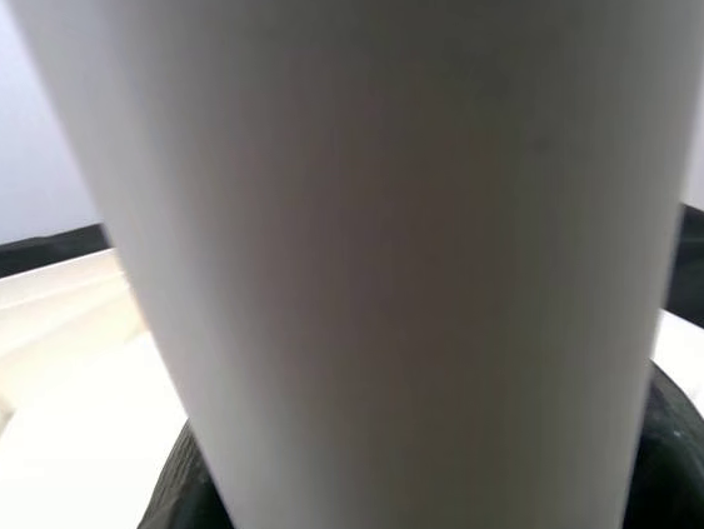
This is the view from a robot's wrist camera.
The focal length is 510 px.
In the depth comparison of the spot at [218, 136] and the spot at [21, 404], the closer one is the spot at [218, 136].
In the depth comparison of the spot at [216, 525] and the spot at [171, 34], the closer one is the spot at [171, 34].
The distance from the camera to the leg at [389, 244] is 4.5 centimetres.
